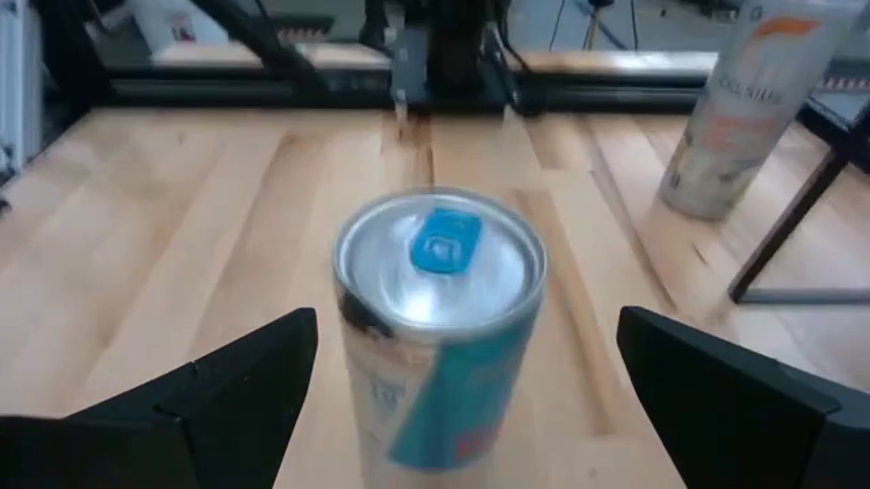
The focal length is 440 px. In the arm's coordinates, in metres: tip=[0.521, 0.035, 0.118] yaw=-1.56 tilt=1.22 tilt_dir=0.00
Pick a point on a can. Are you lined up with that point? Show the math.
Can: at (439, 260)
Where the gripper would land if it went straight down: (473, 321)
Error right in the picture ≈ -0.009 m
Error up in the picture ≈ 0.007 m
Picture right, in the arm's axes = (cos(yaw), sin(yaw)) = (cos(-1.56), sin(-1.56)) = (0.011, -1.000)
Picture up, in the arm's axes = (-sin(yaw), cos(yaw)) = (1.000, 0.011)
Move = error right × picture right + error up × picture up = -0.009 × (0.011, -1.000) + 0.007 × (1.000, 0.011) = (0.007, 0.009) m
Target = tip + move = (0.521, 0.035) + (0.007, 0.009) = (0.528, 0.044) m
Length of the move = √(0.007² + 0.009²) = 0.011 m
Lined up (within 0.02 m)? 0.011 < 0.02, so yes
